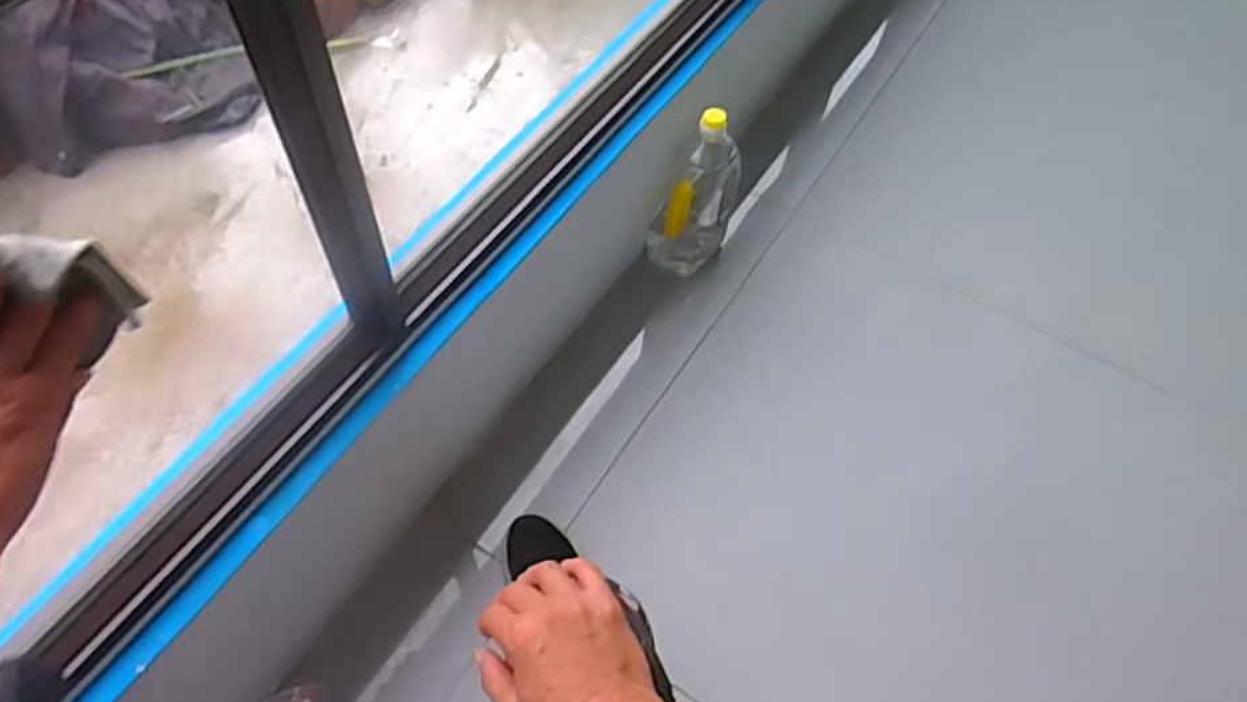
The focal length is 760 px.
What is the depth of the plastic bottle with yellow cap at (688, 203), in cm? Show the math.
Edges: (727, 112), (657, 266)
Physical span ≈ 26.4 cm
Apparent span = √((727 - 657)² + (266 - 112)²) = 169 px
Distance = focal length × physical span / apparent span = 760 × 26.4 / 169 = 118.7 cm
